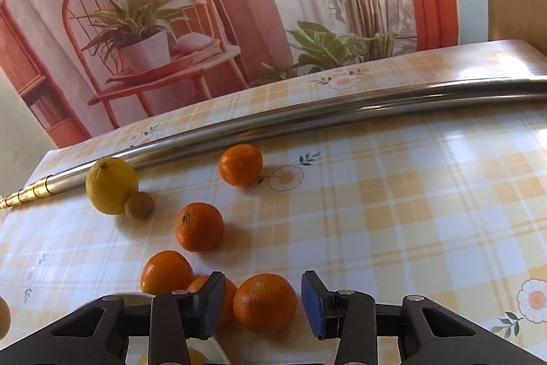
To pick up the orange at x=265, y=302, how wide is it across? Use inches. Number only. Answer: 1.4
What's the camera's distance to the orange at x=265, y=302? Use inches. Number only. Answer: 6.7
